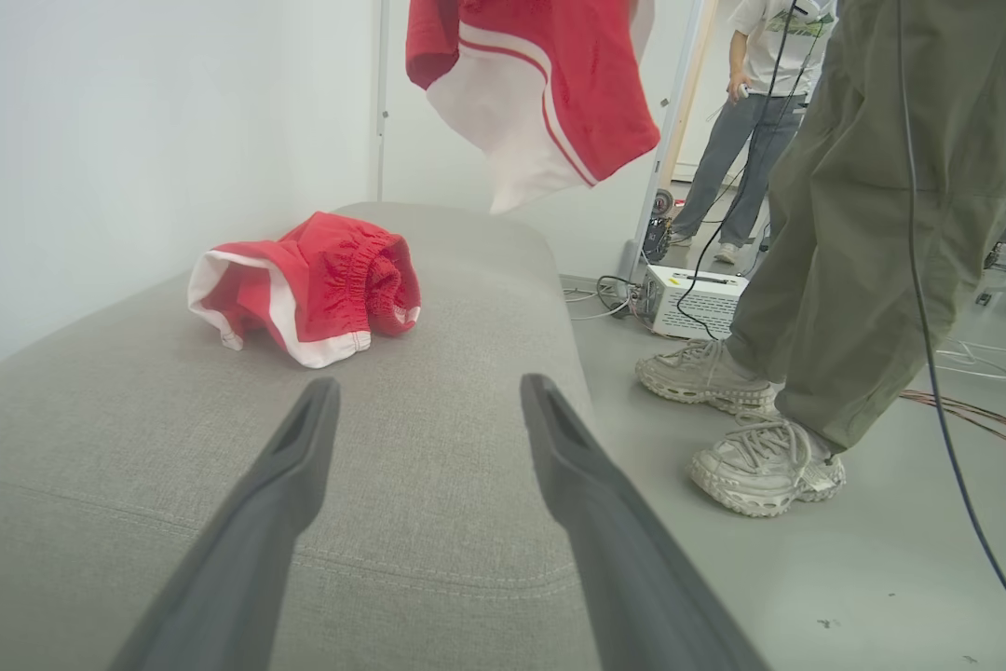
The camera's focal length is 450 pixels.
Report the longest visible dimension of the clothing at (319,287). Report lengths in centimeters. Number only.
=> 17.5
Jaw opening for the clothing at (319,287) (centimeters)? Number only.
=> 11.0
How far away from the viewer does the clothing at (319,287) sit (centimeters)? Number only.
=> 36.2
